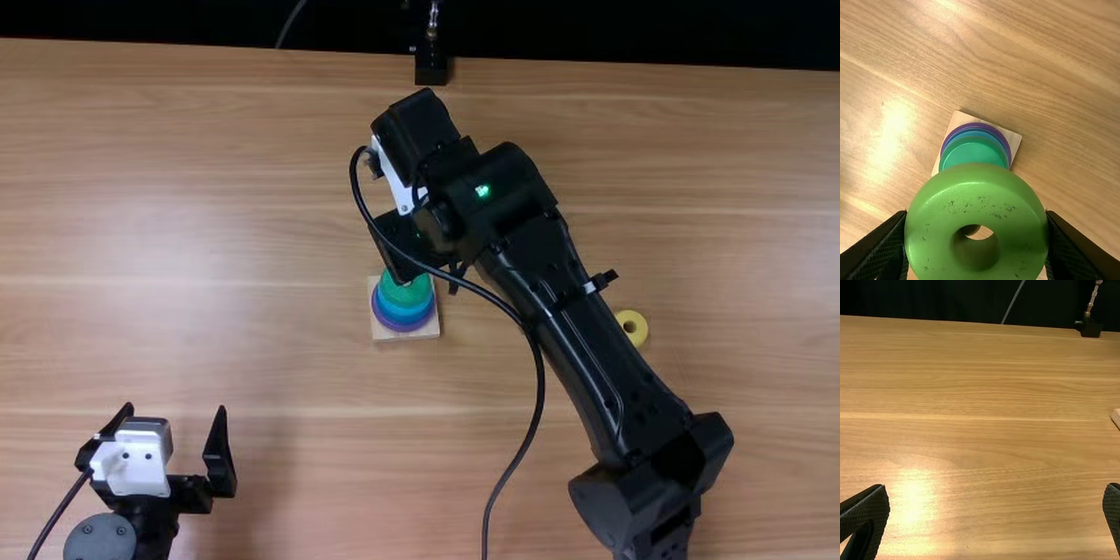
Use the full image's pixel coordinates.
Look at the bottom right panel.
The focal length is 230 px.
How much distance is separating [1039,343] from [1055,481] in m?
0.356

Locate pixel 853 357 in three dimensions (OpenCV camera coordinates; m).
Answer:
(-0.225, -0.111, 0.418)

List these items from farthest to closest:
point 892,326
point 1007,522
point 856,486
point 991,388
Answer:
1. point 892,326
2. point 991,388
3. point 856,486
4. point 1007,522

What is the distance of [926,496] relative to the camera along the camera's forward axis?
0.747 ft

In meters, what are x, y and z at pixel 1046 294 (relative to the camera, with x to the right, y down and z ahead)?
(0.165, -0.310, 0.548)

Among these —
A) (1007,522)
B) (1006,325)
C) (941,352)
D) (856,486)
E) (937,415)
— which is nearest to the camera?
(1007,522)

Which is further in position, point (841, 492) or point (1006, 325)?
point (1006, 325)

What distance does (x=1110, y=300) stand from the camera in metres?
0.553

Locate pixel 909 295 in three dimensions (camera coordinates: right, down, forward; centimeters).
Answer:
(-16.9, -30.1, 55.5)

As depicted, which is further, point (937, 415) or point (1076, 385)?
point (1076, 385)

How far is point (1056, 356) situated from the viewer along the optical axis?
0.458 m

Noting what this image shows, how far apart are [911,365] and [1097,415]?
0.317 metres

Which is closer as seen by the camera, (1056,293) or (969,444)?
(969,444)

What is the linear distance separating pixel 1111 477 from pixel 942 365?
314 mm

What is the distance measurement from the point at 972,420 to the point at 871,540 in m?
0.244

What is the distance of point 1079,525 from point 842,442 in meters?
0.273

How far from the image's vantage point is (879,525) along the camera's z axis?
0.252ft

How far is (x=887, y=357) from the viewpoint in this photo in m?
0.426

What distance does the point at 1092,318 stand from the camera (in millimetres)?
542

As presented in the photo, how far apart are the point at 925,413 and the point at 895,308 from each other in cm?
39.5

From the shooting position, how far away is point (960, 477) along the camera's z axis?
24.4 cm

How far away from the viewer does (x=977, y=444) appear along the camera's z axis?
11.00 inches

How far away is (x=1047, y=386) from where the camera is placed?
0.378 metres
